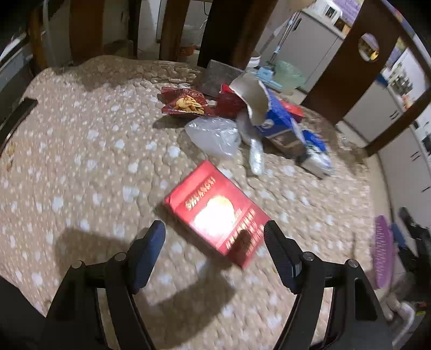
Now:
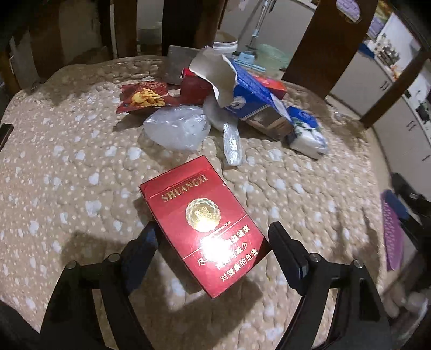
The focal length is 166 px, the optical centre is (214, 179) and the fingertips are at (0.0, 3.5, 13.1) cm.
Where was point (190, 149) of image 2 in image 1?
[225, 156]
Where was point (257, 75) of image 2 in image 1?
[279, 96]
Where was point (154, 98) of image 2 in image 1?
[195, 106]
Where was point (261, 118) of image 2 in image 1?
[282, 139]
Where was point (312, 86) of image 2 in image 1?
[325, 113]
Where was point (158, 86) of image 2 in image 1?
[198, 96]
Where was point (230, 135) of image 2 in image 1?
[256, 149]
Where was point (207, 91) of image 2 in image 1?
[239, 108]
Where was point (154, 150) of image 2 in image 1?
[192, 151]
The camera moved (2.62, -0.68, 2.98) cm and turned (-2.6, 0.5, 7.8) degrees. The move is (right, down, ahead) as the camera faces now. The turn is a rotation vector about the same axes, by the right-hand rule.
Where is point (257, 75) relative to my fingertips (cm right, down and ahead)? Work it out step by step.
Match in image 1: (279, 96)
Lens distortion: too large to triangulate
Estimated depth ≈ 21.0 cm
Right of the camera ≈ 6.4 cm
Down from the camera ≈ -15.8 cm
From the fingertips = (right, down, depth) - fingertips = (6.4, -15.8, 21.0) - (0.0, 3.5, 13.1) = (6.4, -19.3, 7.9) cm
Would closing now pinch that exact spot? no
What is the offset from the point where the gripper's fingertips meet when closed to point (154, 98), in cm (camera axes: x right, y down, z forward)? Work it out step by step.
Match in image 1: (195, 106)
Lens distortion: too large to triangulate
Estimated depth ≈ 14.7 cm
Right of the camera ≈ -6.2 cm
Down from the camera ≈ -8.2 cm
From the fingertips = (right, down, depth) - fingertips = (-6.2, -8.2, 14.7) - (0.0, 3.5, 13.1) = (-6.2, -11.7, 1.6) cm
Would closing now pinch that exact spot? no
